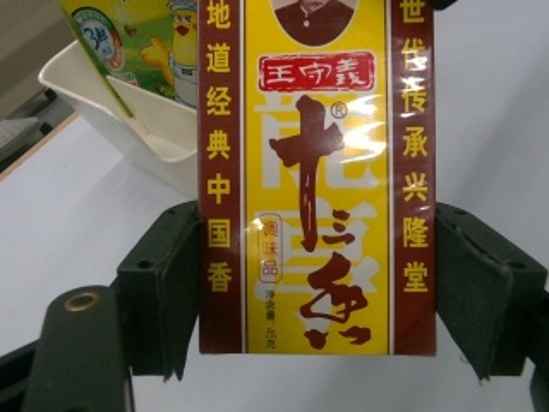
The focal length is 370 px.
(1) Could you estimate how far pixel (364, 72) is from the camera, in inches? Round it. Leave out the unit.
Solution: 3
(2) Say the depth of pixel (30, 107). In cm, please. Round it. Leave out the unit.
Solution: 176
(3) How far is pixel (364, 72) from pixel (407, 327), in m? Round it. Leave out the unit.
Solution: 0.06
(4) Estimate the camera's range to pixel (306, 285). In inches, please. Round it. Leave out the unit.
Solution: 3
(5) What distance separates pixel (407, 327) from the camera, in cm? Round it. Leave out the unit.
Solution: 8
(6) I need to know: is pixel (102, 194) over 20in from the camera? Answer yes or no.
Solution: no
